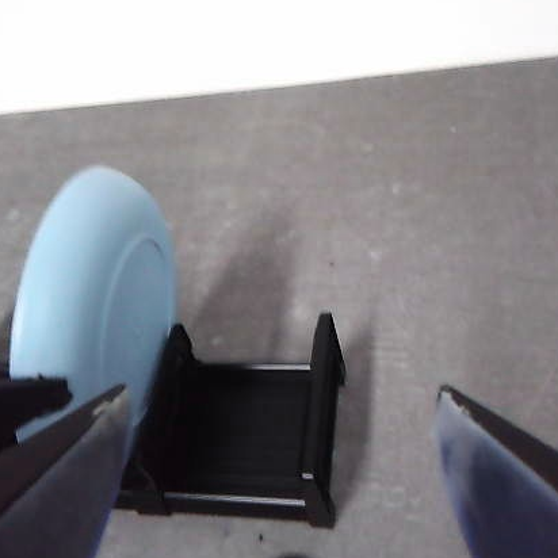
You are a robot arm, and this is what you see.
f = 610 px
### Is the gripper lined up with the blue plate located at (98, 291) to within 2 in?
no

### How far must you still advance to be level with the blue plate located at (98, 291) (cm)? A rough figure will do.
18 cm

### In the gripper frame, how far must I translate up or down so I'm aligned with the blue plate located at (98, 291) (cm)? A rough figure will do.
down: 5 cm

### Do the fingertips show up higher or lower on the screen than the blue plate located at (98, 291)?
lower

